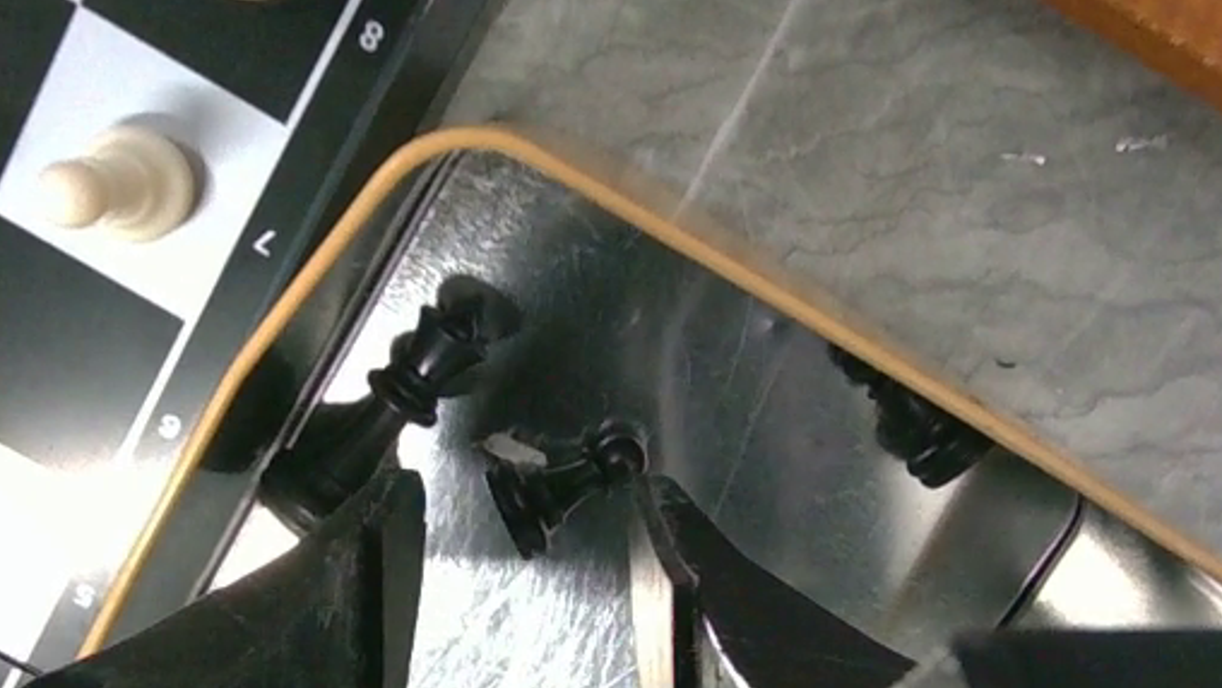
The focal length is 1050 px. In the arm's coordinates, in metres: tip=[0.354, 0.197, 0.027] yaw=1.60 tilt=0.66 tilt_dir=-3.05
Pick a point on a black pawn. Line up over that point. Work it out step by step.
Black pawn: at (535, 494)
Where the gripper would land: (532, 474)
Offset right in the image ≈ 0.001 m
Offset up in the image ≈ -0.003 m
Image right, in the arm's axes = (cos(yaw), sin(yaw)) = (cos(1.60), sin(1.60)) = (-0.029, 1.000)
Image up, in the arm's axes = (-sin(yaw), cos(yaw)) = (-1.000, -0.029)
Move = offset right · image right + offset up · image up = 0.001 · (-0.029, 1.000) + (-0.003) · (-1.000, -0.029) = (0.003, 0.001) m
Goal = tip + move = (0.354, 0.197) + (0.003, 0.001) = (0.357, 0.198) m
Distance to move = √(0.003² + 0.001²) = 0.003 m
Lined up already (within 0.02 m)? 0.003 < 0.02, so yes
